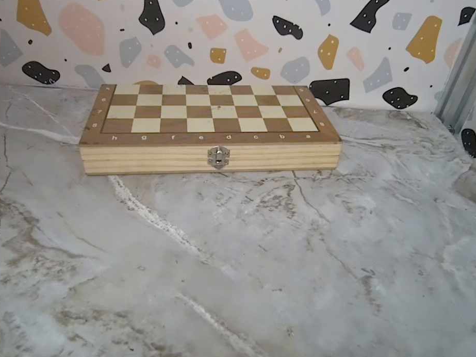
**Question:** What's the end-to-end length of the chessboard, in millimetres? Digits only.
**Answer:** 236

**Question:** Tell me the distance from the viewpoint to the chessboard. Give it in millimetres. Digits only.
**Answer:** 322

